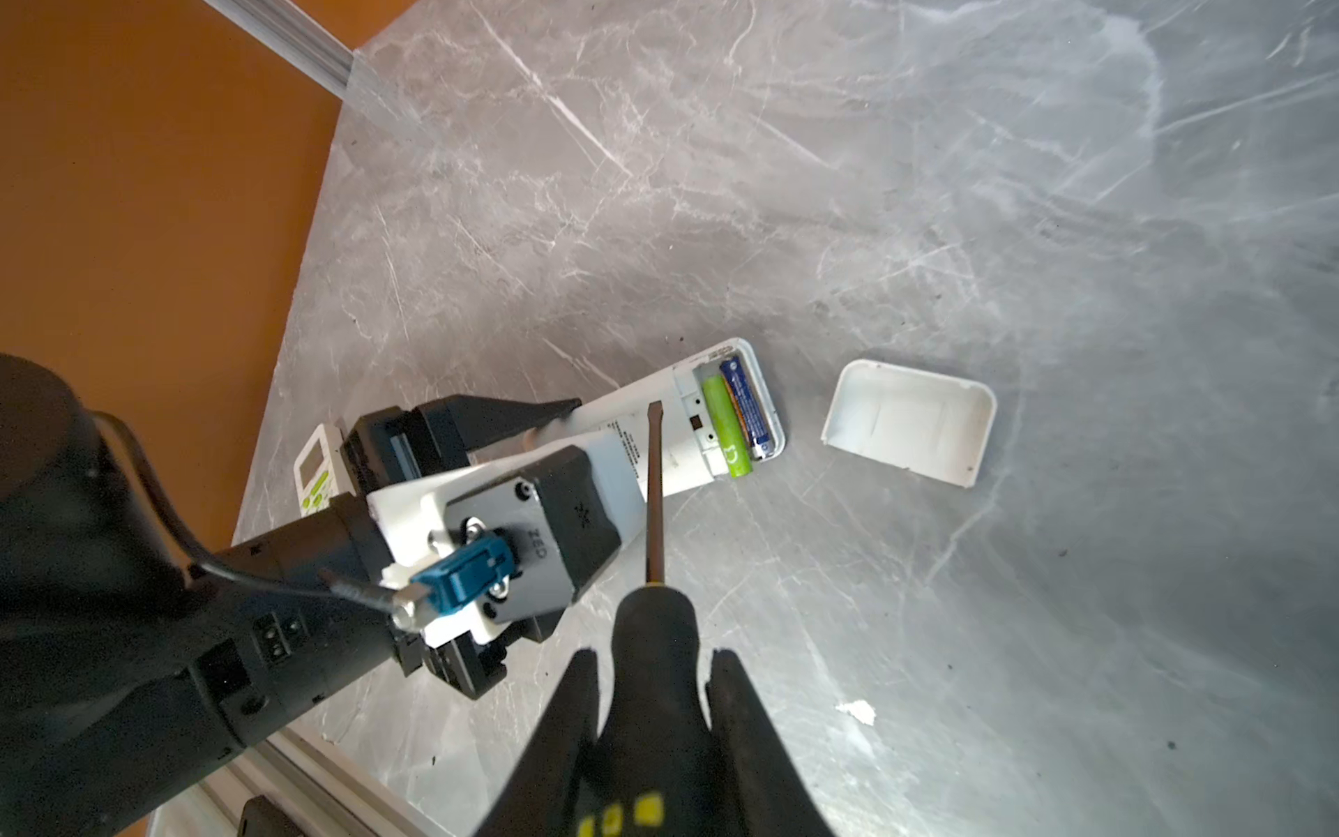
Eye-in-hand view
### If the two vertical halves of the frame changed places, would the battery lid be found to the left of the centre line?
yes

### Which side of the battery lid do I nudge, left or right, so it ends up closer to the middle of the image?
right

